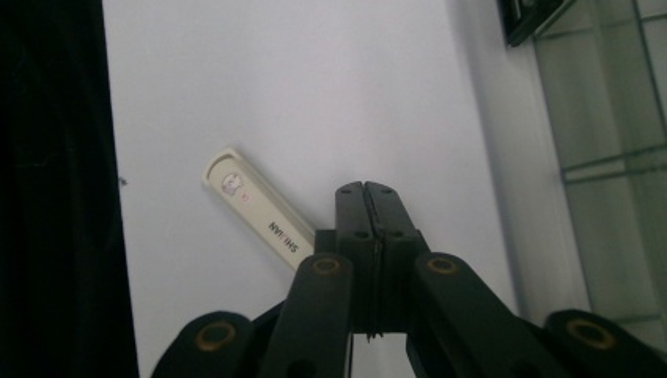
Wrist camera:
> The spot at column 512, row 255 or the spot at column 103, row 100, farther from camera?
The spot at column 103, row 100
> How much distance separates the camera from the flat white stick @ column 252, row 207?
Approximately 4.6 inches
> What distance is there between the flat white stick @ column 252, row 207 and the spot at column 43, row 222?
Approximately 3.6 inches
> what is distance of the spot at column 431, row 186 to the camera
Approximately 4.5 inches
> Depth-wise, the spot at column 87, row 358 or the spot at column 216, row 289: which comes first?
The spot at column 216, row 289
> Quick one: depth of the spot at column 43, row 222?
Approximately 5.4 inches
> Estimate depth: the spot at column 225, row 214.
Approximately 4.7 inches
